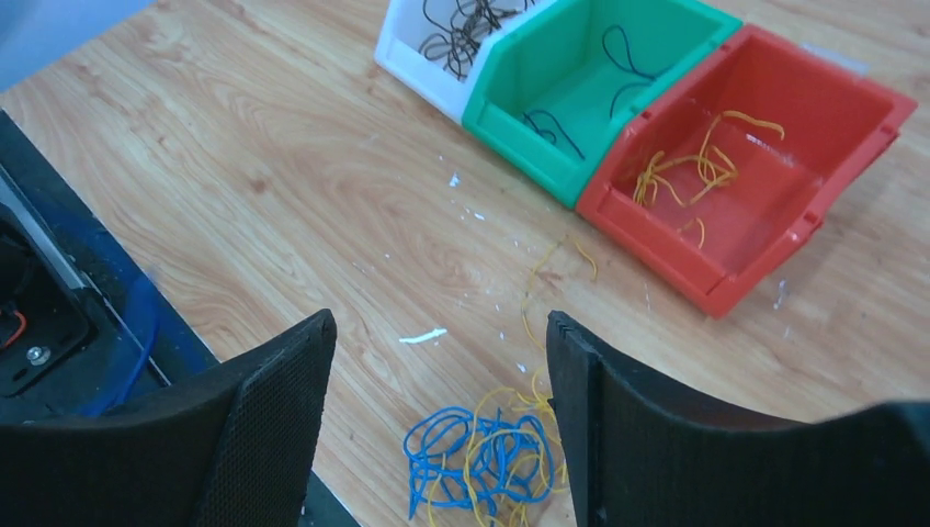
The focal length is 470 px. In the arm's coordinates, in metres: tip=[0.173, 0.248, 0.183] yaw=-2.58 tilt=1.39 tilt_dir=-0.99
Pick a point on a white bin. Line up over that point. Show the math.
White bin: at (421, 77)
Where the gripper would land: (476, 428)
Offset right in the image ~ -0.041 m
Offset up in the image ~ 0.281 m
Image right, in the arm's axes = (cos(yaw), sin(yaw)) = (cos(-2.58), sin(-2.58)) = (-0.846, -0.533)
Image up, in the arm's axes = (-sin(yaw), cos(yaw)) = (0.533, -0.846)
Move = offset right * image right + offset up * image up = -0.041 * (-0.846, -0.533) + 0.281 * (0.533, -0.846) = (0.184, -0.216) m
Target = tip + move = (0.173, 0.248) + (0.184, -0.216) = (0.357, 0.032) m
Length of the move = sqrt(0.184**2 + (-0.216)**2) = 0.284 m
Lined up before moving (within 0.02 m)? 0.284 >= 0.02, so no
